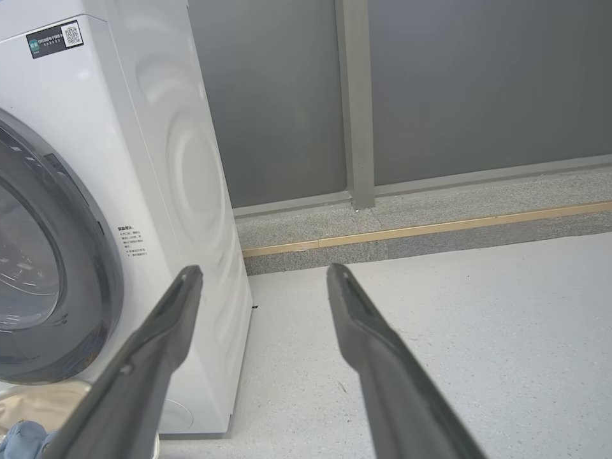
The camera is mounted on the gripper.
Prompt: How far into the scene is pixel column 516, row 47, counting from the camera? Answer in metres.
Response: 1.324

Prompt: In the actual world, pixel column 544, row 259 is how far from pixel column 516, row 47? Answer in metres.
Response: 0.825

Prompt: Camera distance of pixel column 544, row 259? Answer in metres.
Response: 1.121

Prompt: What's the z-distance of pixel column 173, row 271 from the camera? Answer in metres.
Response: 0.464

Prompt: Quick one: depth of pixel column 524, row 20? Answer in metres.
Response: 1.288

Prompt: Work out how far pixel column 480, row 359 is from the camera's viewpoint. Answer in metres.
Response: 0.765

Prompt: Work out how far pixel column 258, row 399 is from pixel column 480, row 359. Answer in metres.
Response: 0.533

